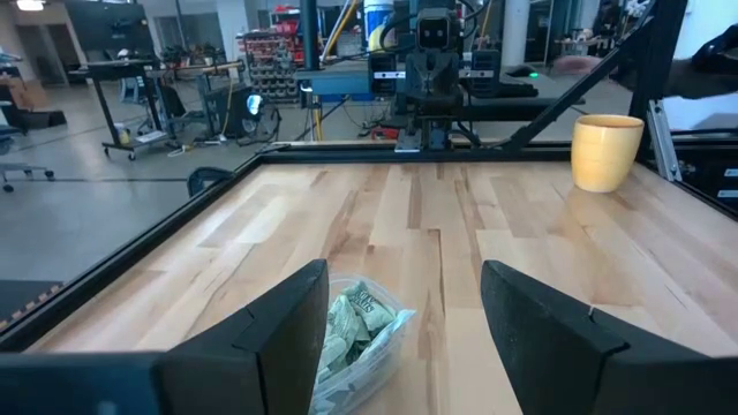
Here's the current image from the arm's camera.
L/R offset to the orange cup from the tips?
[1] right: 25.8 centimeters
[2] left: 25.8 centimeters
[1] right: 25.8 centimeters
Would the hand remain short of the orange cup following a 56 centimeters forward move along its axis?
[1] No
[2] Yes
[1] No
